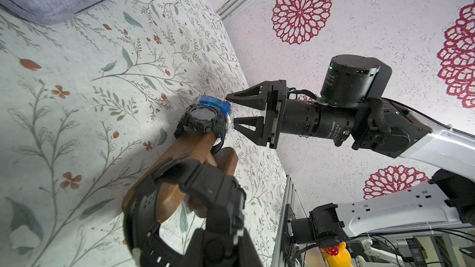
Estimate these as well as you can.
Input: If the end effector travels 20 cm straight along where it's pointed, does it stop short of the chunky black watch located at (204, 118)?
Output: no
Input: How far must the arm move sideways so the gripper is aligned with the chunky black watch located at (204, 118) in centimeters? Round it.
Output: left 3
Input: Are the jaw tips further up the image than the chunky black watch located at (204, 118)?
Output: no
